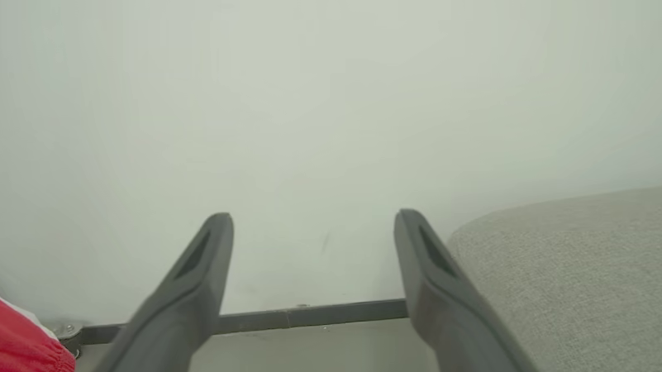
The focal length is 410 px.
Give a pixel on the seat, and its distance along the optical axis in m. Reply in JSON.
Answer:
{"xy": [655, 312], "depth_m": 0.278}

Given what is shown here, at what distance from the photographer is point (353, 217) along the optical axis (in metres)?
0.728

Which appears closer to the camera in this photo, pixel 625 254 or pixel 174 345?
pixel 174 345

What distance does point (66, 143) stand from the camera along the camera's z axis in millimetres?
674

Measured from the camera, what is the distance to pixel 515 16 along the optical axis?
1.933 feet

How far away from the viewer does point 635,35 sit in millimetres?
597

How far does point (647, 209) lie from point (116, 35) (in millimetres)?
695

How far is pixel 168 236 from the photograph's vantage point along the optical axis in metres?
0.746

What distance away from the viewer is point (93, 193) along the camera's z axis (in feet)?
2.330

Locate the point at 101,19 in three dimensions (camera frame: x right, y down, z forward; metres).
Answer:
(-0.345, -0.251, 0.596)

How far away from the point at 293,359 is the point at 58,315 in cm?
53.5

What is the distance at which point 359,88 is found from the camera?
0.634 m

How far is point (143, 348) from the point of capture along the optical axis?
0.219 ft

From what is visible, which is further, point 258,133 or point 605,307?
point 258,133

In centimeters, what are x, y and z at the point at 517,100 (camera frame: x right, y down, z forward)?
(27.2, -12.4, 63.9)

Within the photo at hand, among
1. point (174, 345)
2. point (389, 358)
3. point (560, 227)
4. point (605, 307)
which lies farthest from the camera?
point (389, 358)

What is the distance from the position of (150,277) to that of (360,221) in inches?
17.10

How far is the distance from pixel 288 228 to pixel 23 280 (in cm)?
58.3
